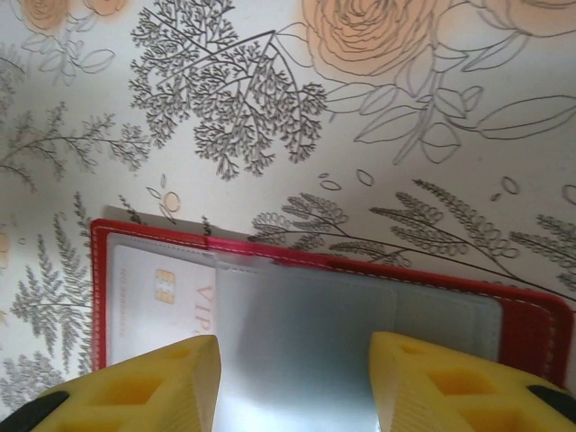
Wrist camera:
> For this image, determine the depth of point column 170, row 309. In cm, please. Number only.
12.4
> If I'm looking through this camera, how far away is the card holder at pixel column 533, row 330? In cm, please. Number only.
8.1
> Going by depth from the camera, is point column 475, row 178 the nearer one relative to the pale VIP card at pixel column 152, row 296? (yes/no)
Yes.
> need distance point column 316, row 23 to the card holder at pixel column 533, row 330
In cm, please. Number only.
9.7
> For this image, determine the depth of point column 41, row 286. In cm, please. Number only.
17.3
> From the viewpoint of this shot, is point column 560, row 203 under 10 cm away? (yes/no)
Yes.
